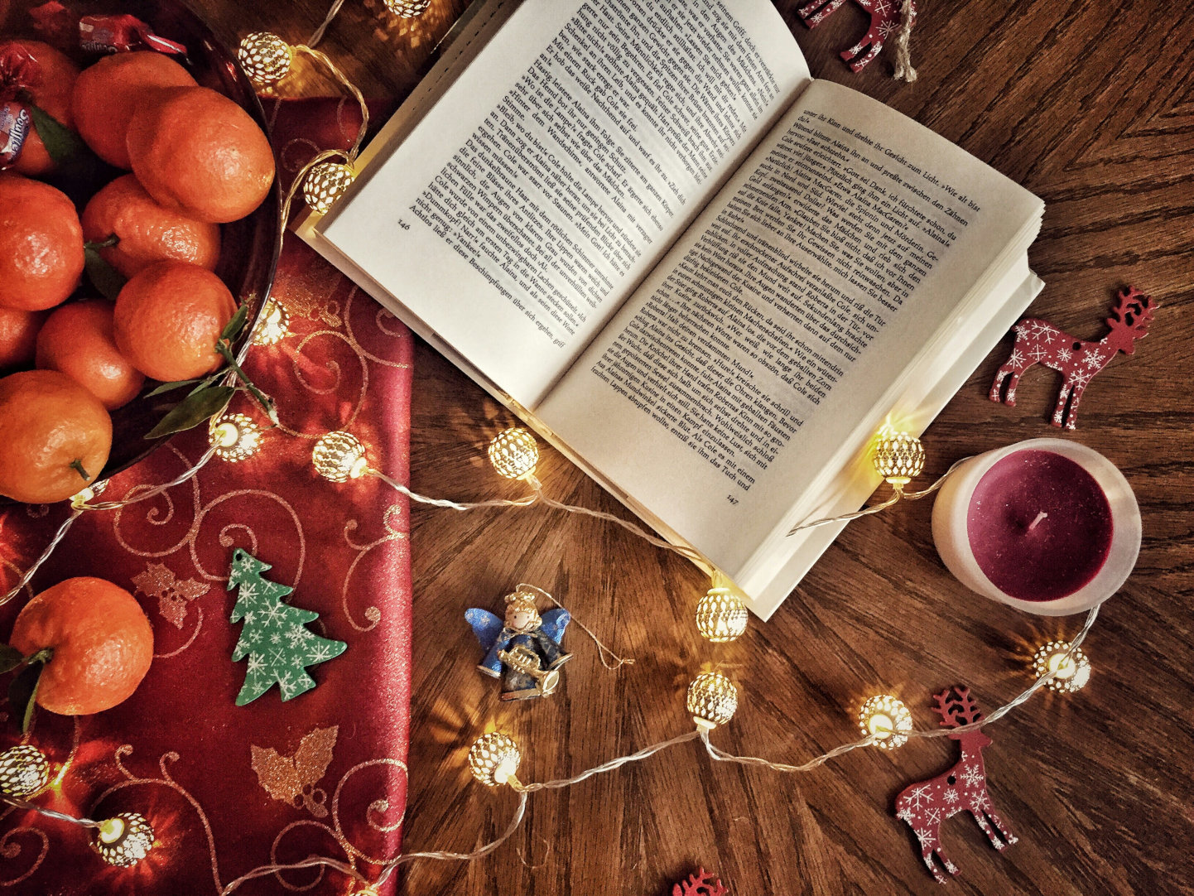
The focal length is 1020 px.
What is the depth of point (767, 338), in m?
0.408
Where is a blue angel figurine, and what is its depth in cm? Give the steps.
Pixel: (522, 647)
Endpoints: (507, 595), (542, 696)
Apparent size = √((542 − 507)² + (696 − 595)²) = 107 px
Physical size ≈ 4.4 cm
Depth = focal length × physical size / apparent size = 1020 × 4.4 / 107 = 41.9 cm
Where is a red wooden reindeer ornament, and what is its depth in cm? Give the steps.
Pixel: (953, 786)
Endpoints: (941, 882), (967, 688)
Apparent size = √((967 − 941)² + (882 − 688)²) = 196 px
Physical size ≈ 8.1 cm
Depth = focal length × physical size / apparent size = 1020 × 8.1 / 196 = 42.2 cm
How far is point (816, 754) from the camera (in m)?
0.430
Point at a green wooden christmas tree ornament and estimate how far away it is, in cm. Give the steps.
Pixel: (273, 633)
Endpoints: (238, 547), (297, 696)
Apparent size = √((297 − 238)² + (696 − 547)²) = 160 px
Physical size ≈ 6.6 cm
Depth = focal length × physical size / apparent size = 1020 × 6.6 / 160 = 42.1 cm
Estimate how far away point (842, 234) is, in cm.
40.8
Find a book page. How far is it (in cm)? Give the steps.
Pixel: (789, 318)
Endpoints: (628, 493), (954, 146)
Apparent size = √((954 − 628)² + (493 − 146)²) = 476 px
Physical size ≈ 19.1 cm
Depth = focal length × physical size / apparent size = 1020 × 19.1 / 476 = 40.9 cm
